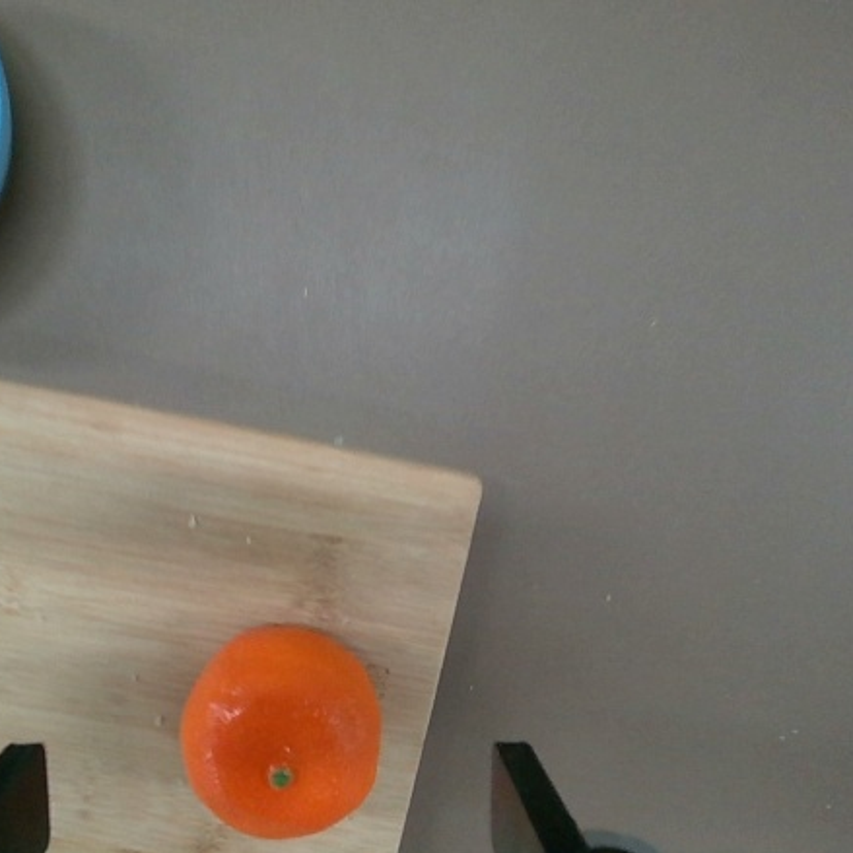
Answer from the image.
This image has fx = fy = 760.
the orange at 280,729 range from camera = 25.6 cm
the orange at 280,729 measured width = 7.2 cm
